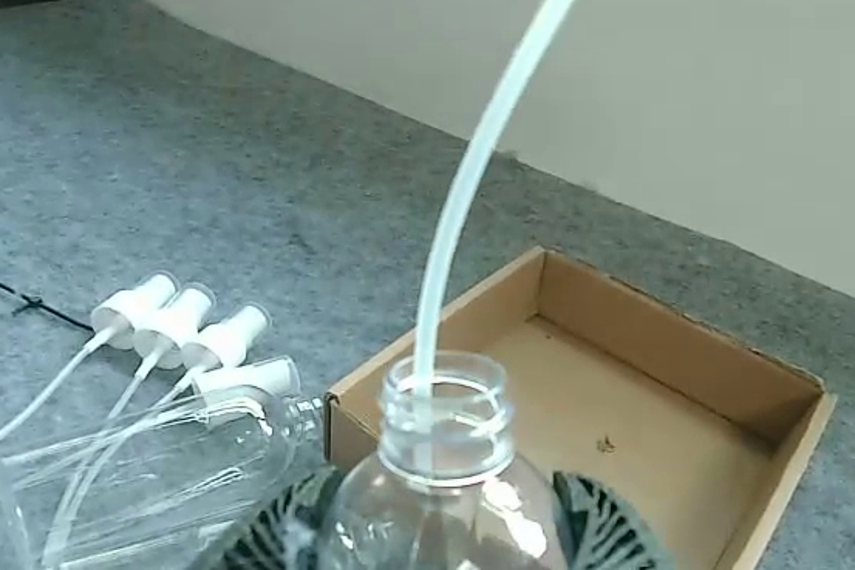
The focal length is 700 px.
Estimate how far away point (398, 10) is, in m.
0.509
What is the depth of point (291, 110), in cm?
52.4
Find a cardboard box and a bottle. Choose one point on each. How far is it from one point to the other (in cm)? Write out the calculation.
Cardboard box: pixel (634, 397), depth ≈ 33.5 cm
Bottle: pixel (441, 566), depth ≈ 10.5 cm
Gap in the image plane ≈ 8.7 cm
Depth gap = 33.5 - 10.5 = 23.0 cm
Straight-line distance = √(gap in the image plane² + depth gap²) = √(8.7² + 23.0²) = 24.6 cm
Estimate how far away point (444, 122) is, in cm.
53.3
